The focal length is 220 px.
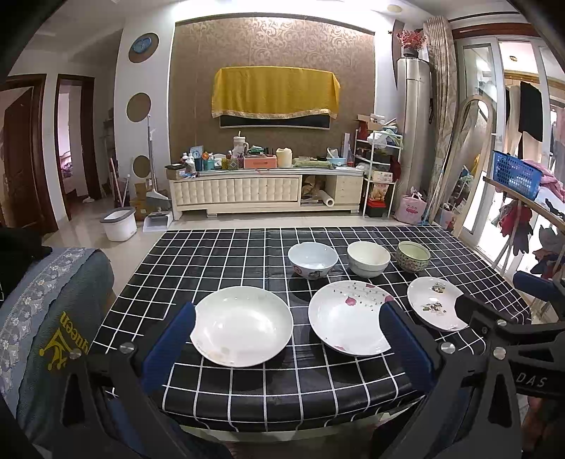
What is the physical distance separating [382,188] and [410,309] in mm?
1723

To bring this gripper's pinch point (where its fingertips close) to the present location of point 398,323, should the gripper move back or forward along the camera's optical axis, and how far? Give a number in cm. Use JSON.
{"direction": "back", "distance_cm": 4.4}

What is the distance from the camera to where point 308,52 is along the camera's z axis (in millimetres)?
1517

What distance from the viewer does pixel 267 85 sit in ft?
5.241

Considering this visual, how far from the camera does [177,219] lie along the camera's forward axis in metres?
1.789

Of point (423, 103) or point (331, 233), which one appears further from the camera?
point (423, 103)

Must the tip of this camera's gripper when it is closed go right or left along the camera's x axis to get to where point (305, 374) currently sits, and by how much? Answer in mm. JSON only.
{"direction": "right", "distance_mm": 32}

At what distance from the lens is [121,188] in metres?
1.686

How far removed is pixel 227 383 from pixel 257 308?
15.6 cm

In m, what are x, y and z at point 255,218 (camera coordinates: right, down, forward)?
(-0.263, -0.158, 1.845)

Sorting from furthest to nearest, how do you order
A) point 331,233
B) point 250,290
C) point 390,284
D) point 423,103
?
point 423,103 > point 331,233 > point 390,284 > point 250,290

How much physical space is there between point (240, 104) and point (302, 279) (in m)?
1.782

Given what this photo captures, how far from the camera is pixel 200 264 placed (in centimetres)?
52.8

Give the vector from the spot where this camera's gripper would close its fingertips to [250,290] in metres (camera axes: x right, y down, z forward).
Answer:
(-0.070, 0.070, 0.282)

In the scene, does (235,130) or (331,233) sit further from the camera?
(235,130)

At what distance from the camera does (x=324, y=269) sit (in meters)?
0.452

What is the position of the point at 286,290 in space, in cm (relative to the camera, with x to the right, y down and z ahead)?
(0.3, 11.7, 46.5)

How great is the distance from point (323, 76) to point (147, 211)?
82.10 inches

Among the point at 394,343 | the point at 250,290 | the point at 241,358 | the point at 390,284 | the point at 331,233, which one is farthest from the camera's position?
the point at 331,233

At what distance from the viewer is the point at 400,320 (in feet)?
0.288

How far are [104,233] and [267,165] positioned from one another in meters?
1.656

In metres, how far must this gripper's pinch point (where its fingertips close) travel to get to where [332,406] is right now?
0.240

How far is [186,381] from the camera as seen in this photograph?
9.94 inches

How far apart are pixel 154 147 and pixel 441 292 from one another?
2.395m

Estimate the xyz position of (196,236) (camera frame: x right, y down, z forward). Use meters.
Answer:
(-0.289, -0.001, 0.658)

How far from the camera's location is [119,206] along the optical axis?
69.27 inches

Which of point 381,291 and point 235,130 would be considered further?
point 235,130
